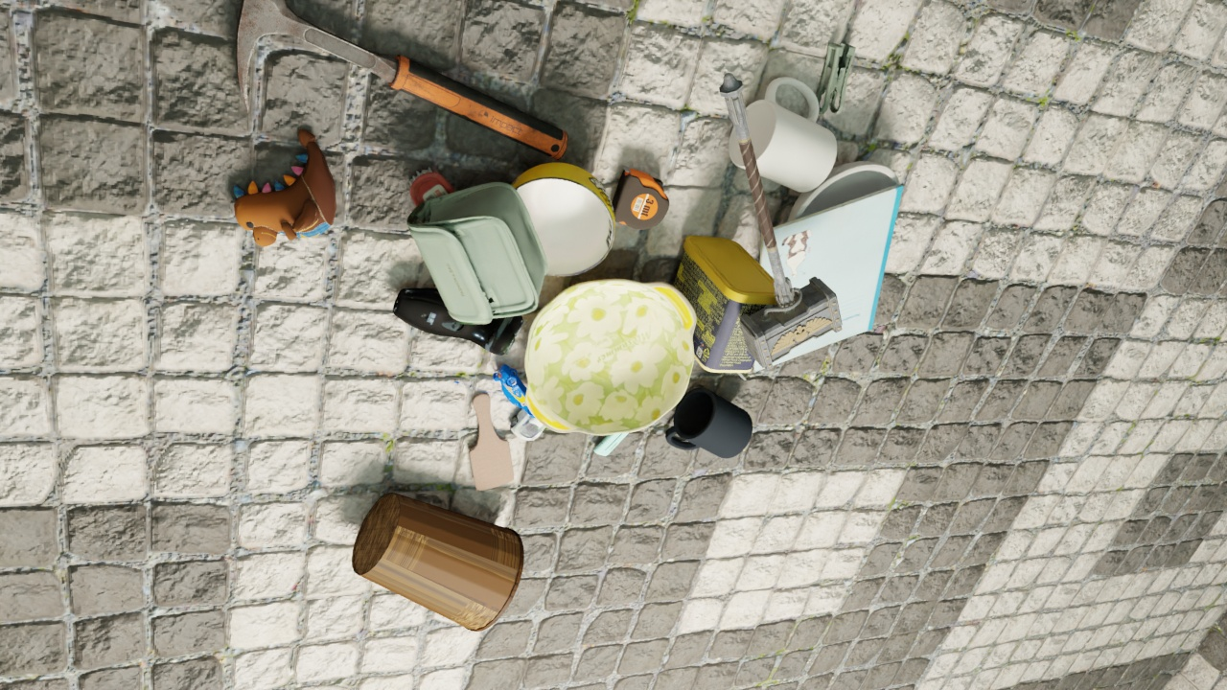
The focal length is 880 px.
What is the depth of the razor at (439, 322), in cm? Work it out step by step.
Opposite edges: (395, 298), (515, 337)
True size across the line of sight ≈ 13.3 cm
Apparent size = √((515 − 395)² + (337 − 298)²) = 126 px
Distance = focal length × true size / apparent size = 880 × 13.3 / 126 = 92.9 cm
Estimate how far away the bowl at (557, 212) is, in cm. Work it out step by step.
Opposite edges: (547, 162), (588, 270)
True size across the line of sight ≈ 11.7 cm
Apparent size = √((588 − 547)² + (270 − 162)²) = 116 px
Distance = focal length × true size / apparent size = 880 × 11.7 / 116 = 88.8 cm
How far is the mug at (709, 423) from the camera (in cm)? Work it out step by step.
Opposite edges: (674, 410), (749, 441)
True size across the line of sight ≈ 10.7 cm
Apparent size = √((749 − 674)² + (441 − 410)²) = 81 px
Distance = focal length × true size / apparent size = 880 × 10.7 / 81 = 116.2 cm
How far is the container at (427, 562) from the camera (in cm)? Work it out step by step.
Opposite edges: (365, 515), (516, 590)
True size across the line of sight ≈ 20.3 cm
Apparent size = √((516 − 365)² + (590 − 515)²) = 169 px
Distance = focal length × true size / apparent size = 880 × 20.3 / 169 = 105.7 cm
